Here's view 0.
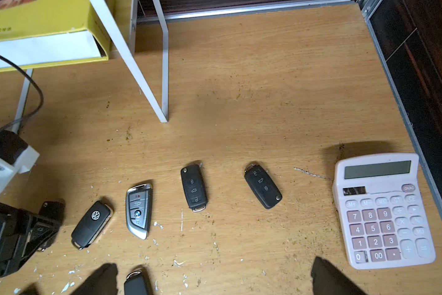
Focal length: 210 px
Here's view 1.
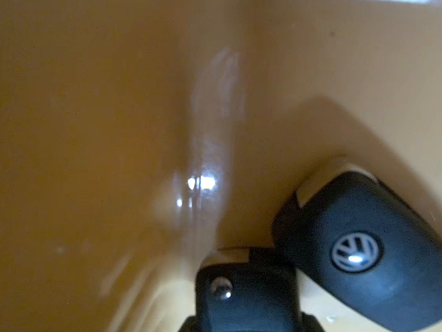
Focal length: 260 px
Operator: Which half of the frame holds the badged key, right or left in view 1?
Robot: right
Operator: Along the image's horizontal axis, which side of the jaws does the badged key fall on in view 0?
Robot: left
